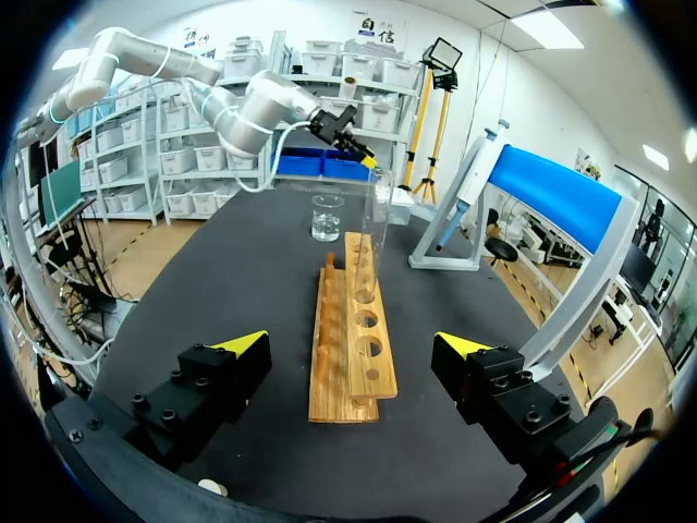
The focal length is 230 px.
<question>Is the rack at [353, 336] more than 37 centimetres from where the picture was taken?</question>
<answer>No</answer>
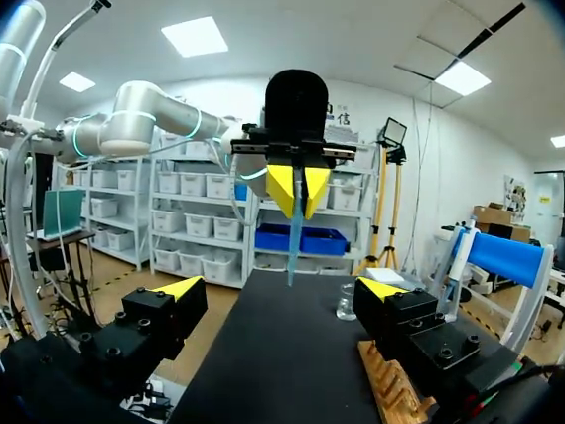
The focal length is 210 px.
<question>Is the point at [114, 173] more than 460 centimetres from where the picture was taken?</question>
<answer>No</answer>
